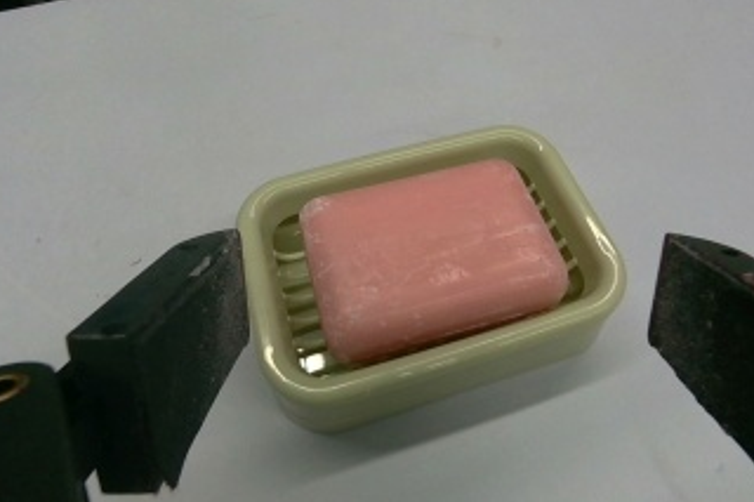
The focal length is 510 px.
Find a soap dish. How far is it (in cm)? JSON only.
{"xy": [333, 397], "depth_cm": 14.8}
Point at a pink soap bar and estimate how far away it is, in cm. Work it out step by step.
Location: (437, 265)
Edge pixels: (315, 286), (550, 233)
Apparent size = sqrt((550 - 315)**2 + (286 - 233)**2) = 241 px
Physical size ~ 7.4 cm
Distance = focal length * physical size / apparent size = 510 * 7.4 / 241 = 15.7 cm
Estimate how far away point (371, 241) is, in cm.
15.8
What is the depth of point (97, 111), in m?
0.25
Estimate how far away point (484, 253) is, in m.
0.16
